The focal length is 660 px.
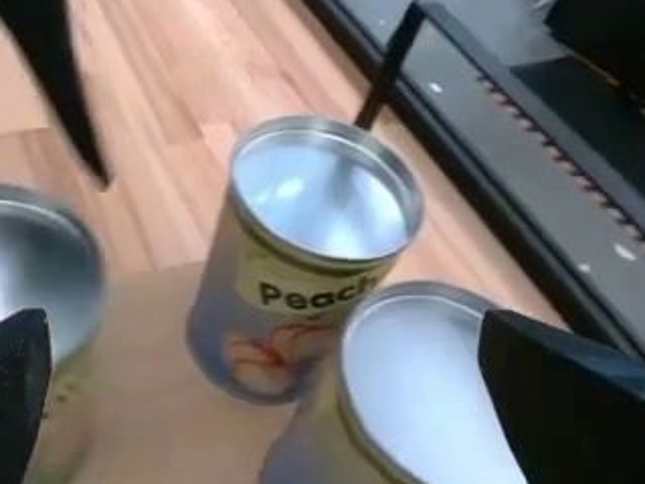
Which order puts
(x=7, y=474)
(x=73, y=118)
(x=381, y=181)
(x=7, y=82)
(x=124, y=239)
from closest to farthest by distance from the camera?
(x=7, y=474) < (x=73, y=118) < (x=381, y=181) < (x=124, y=239) < (x=7, y=82)

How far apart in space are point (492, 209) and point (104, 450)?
30.5 cm

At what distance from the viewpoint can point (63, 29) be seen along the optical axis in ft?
0.54

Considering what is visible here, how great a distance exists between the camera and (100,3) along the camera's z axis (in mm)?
497

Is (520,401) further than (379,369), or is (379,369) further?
(379,369)

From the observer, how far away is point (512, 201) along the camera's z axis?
1.486ft

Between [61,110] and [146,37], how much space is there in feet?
1.10

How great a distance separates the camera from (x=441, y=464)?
170 mm

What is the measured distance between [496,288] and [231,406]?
0.707 feet

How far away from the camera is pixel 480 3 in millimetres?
2590

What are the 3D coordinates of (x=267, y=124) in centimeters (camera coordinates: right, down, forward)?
(-2.0, -4.2, 23.5)

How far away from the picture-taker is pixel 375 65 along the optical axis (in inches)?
20.45

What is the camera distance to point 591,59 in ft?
8.05

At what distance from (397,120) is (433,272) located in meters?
0.14

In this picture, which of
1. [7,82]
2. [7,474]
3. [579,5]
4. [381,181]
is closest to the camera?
[7,474]

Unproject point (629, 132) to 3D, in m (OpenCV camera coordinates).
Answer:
(0.964, -0.352, 2.256)

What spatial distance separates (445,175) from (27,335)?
0.42 m

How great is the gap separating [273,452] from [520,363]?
0.528 ft

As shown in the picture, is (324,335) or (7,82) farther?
(7,82)

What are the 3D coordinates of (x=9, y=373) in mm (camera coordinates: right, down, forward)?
(-42, 18, 83)

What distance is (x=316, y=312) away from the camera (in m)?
0.23

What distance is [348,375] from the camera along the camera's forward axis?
0.18 metres

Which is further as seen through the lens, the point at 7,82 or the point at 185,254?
the point at 7,82
